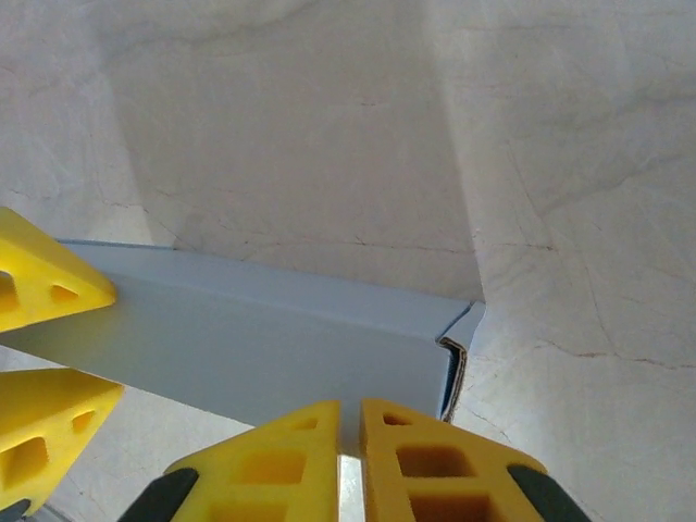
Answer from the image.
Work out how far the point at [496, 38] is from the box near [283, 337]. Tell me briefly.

20.3cm

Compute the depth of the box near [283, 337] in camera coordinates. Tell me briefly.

Maybe 10.6cm.

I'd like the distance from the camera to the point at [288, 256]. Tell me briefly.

Roughly 25.7cm.

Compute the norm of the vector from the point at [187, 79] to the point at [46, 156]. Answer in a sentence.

That's roughly 14.1cm.

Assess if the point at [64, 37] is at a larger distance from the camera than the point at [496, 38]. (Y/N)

Y

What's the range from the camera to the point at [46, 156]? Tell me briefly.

Approximately 33.4cm.

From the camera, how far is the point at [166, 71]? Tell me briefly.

29.6cm or so.

